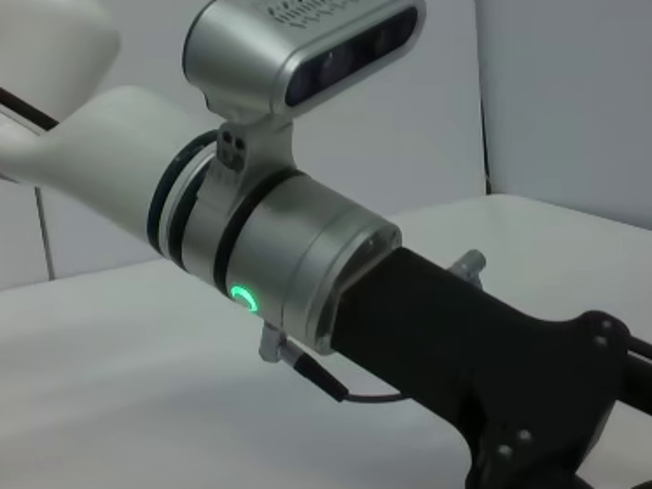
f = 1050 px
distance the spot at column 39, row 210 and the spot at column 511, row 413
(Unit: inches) 21.0 in
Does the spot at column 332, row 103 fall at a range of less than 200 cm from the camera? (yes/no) Yes
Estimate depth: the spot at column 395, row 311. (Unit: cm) 38.3 cm
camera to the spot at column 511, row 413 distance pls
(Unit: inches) 13.9 in
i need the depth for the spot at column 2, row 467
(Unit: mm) 516 mm
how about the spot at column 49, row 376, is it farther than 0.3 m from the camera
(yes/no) Yes
